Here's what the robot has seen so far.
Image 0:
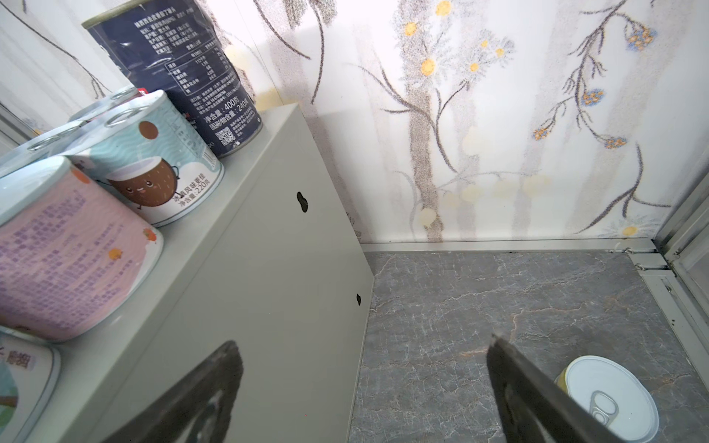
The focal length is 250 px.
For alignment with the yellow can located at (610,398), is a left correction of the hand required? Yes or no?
no
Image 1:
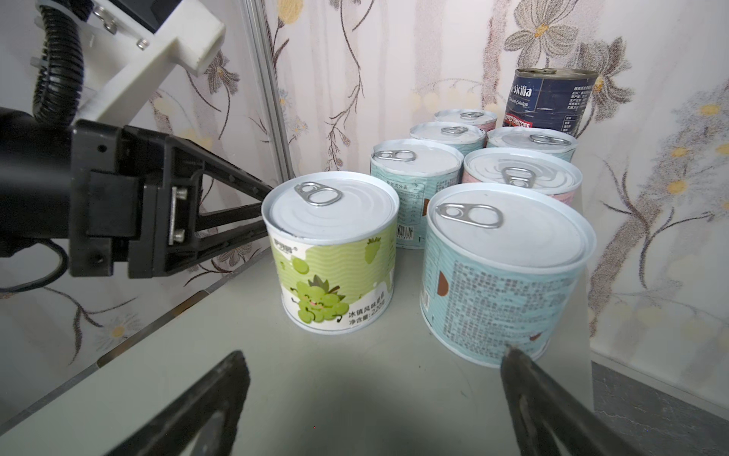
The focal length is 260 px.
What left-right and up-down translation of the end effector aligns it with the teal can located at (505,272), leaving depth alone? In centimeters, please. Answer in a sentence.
The end effector points straight at the teal can located at (505,272) after shifting 5.3 cm to the right and 2.4 cm up.
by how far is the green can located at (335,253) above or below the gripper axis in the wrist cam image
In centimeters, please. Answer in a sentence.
To line the gripper up with the green can located at (335,253) in its own frame, it must move 2.2 cm up.
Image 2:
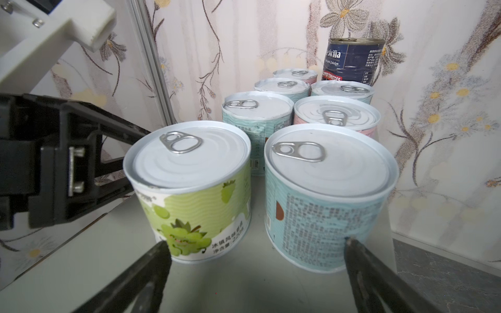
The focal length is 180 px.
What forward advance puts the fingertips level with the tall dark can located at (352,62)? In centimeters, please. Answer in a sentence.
Counting only the direction the gripper points, the tall dark can located at (352,62) is ahead of the jaw tips by 19.9 cm.
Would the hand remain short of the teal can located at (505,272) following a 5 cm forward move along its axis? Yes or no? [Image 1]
no
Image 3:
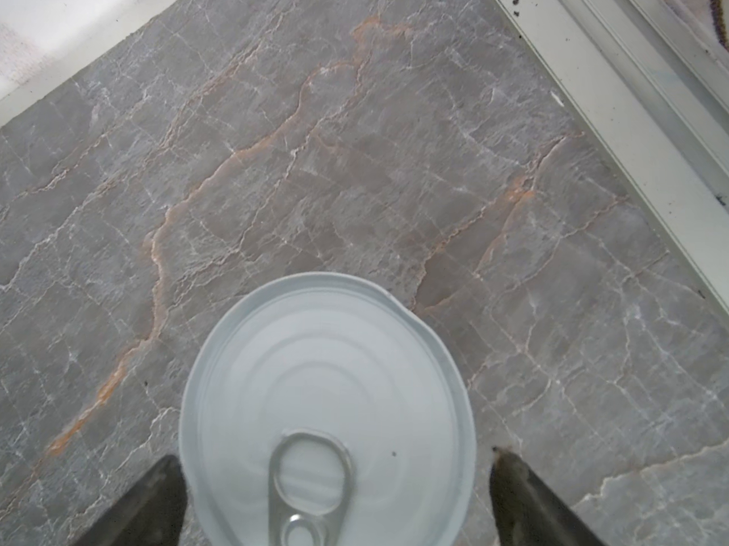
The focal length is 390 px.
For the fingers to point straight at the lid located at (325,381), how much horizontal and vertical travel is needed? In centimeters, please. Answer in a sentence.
Centering the claw on the lid located at (325,381) means moving it 0.2 cm to the left and 1.6 cm up.
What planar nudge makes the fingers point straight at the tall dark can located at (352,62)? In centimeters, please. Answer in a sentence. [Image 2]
In the wrist camera view, aligning the jaws with the tall dark can located at (352,62) takes a move of 13.1 cm to the right and 7.9 cm up.
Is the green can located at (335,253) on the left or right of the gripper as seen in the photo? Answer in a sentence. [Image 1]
Aligning the TCP with the green can located at (335,253) requires a shift to the left.
